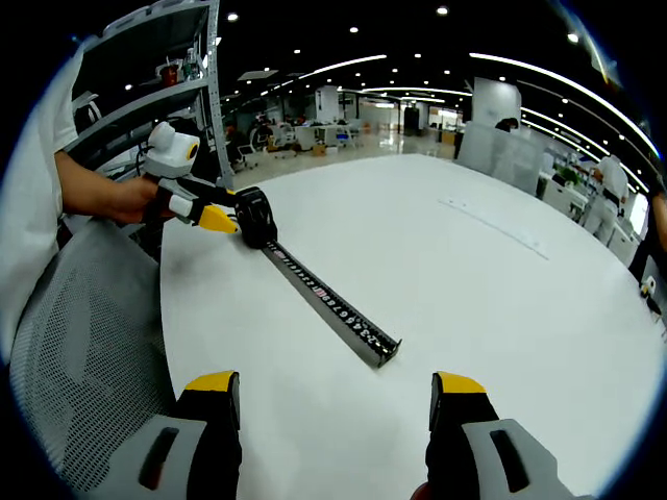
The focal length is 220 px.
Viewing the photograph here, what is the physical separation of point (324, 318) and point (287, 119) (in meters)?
6.008

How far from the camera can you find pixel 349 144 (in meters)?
4.496

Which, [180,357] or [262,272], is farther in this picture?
[262,272]

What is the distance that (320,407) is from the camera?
0.467 ft

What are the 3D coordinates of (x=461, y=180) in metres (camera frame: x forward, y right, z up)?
(0.525, 0.352, 0.237)

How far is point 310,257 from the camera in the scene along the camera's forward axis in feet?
0.937

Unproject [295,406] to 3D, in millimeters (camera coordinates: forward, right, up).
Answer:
(143, -32, -110)

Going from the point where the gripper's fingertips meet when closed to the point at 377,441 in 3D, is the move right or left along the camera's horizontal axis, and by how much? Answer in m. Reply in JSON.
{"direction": "right", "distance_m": 0.025}

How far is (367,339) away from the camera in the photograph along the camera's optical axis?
184 millimetres

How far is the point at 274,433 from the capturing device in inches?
4.89

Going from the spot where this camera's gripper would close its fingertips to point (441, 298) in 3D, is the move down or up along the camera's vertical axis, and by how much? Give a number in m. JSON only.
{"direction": "up", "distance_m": 0.024}

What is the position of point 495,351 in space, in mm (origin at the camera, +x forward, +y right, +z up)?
(162, 154, -85)

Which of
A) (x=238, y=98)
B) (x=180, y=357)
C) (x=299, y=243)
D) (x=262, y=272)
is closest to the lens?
(x=180, y=357)

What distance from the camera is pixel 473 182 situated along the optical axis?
0.522m

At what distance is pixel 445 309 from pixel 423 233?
14.6cm

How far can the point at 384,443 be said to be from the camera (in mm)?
117

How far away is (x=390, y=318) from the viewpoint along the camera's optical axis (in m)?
0.205

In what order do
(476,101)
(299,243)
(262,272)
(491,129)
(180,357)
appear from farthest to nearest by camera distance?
1. (476,101)
2. (491,129)
3. (299,243)
4. (262,272)
5. (180,357)

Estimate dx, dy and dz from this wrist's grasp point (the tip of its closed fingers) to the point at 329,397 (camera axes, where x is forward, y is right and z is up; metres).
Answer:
(0.023, -0.010, -0.042)

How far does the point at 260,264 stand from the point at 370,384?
0.205 metres

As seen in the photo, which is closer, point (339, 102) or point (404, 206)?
point (404, 206)

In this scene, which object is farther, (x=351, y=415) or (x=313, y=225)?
(x=313, y=225)

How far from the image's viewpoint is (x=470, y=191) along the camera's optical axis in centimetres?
46.6

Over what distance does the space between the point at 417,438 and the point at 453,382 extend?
3.25 inches

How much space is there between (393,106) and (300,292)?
623.0 cm

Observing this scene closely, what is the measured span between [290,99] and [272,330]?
6.308 m

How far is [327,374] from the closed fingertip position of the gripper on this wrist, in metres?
0.050
